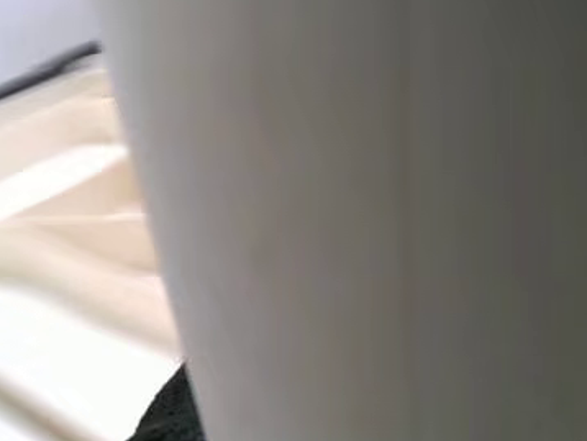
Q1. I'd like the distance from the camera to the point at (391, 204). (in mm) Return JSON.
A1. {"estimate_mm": 47}

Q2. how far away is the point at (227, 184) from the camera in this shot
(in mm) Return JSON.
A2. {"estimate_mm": 52}

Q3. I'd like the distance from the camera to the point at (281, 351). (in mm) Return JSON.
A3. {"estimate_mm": 55}

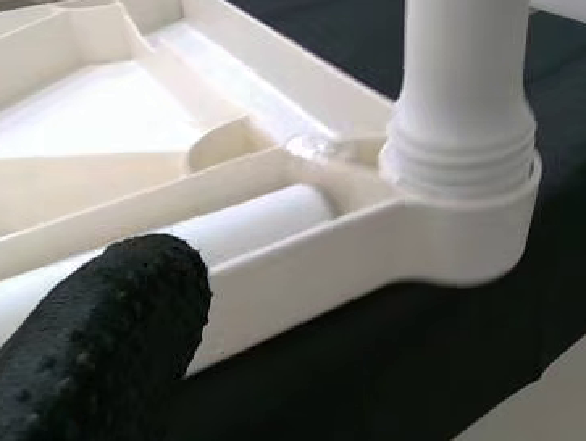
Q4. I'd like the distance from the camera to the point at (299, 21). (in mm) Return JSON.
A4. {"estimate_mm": 460}

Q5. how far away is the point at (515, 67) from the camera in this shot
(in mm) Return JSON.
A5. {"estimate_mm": 204}

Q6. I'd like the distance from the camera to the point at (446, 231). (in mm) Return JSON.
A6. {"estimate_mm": 224}

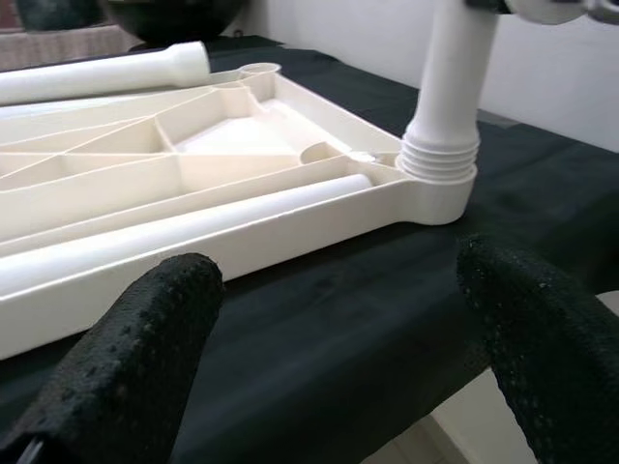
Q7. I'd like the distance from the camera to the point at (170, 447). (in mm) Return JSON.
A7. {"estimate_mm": 73}

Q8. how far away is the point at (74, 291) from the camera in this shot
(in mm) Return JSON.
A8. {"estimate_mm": 176}

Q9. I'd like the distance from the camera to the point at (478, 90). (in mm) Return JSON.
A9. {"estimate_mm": 233}

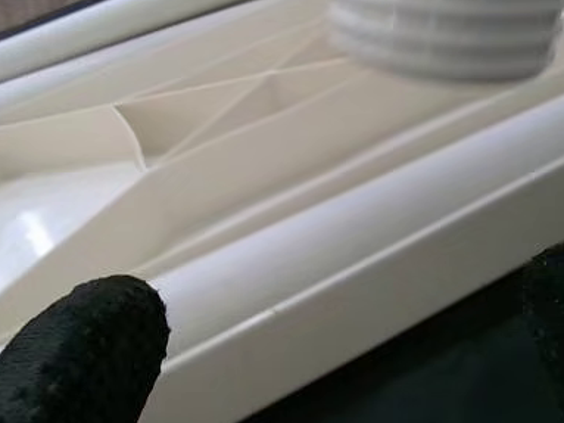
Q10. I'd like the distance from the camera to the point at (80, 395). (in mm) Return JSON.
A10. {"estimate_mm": 70}

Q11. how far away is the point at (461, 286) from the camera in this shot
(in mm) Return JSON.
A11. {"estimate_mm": 169}

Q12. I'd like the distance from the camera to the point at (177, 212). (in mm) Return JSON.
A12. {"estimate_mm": 252}

